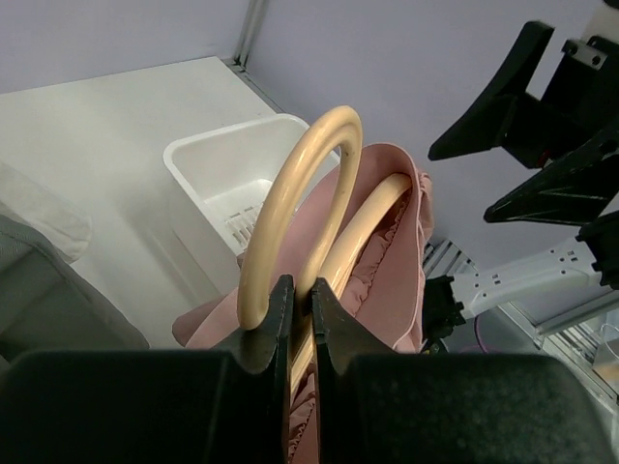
Please identify which of the spot at 204,182 and the spot at 323,34 is nearest the camera.
The spot at 204,182.
Estimate the distance from the camera to the spot at 195,89. [centimetres]
Approximately 86.3 cm.
Which is the far one, the spot at 526,443 or the spot at 255,204?
The spot at 255,204.
Can you tell me whether the spot at 41,443 or the spot at 246,127 is closer to the camera?
The spot at 41,443.
Give an estimate of the distance between the spot at 323,34 and the spot at 255,204. [centimetres]
Approximately 46.1 cm.
